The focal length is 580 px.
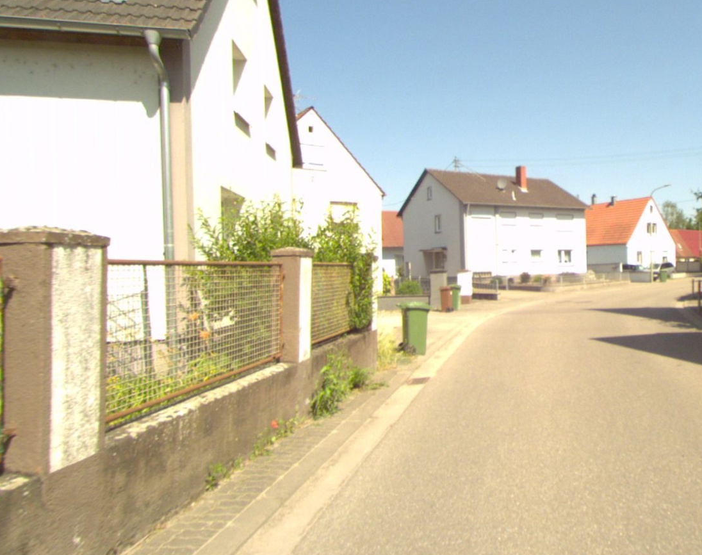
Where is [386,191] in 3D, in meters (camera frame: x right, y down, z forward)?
(2.23, -4.73, 33.15)

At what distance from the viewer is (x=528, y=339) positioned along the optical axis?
12.7 metres

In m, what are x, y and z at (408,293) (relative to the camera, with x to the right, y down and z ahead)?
(2.95, 0.76, 28.26)

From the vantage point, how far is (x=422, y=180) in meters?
47.2

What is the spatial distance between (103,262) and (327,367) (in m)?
3.56

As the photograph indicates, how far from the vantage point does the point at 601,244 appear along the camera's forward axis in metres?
55.7

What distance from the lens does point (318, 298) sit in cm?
742

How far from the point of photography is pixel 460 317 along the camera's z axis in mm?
19091

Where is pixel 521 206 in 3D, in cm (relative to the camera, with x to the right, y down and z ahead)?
(1299, -545, 4270)

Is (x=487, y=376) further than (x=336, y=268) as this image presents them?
Yes

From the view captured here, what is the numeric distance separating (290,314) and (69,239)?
413 centimetres

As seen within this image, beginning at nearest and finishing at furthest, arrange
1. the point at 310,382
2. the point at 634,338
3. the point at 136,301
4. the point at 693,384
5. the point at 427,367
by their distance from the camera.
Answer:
the point at 136,301 → the point at 310,382 → the point at 693,384 → the point at 427,367 → the point at 634,338

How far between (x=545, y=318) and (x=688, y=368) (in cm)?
933

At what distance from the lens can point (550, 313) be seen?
20052 millimetres

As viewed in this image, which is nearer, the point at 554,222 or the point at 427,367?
the point at 427,367

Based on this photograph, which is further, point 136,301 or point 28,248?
point 28,248

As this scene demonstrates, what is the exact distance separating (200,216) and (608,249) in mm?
53534

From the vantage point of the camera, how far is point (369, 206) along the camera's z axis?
108 feet

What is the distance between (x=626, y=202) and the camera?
56.8 metres

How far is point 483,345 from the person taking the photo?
40.0ft

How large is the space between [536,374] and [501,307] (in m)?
15.3

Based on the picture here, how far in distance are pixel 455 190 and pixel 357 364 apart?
1411 inches

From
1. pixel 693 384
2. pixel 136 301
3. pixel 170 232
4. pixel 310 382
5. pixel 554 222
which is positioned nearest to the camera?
pixel 136 301
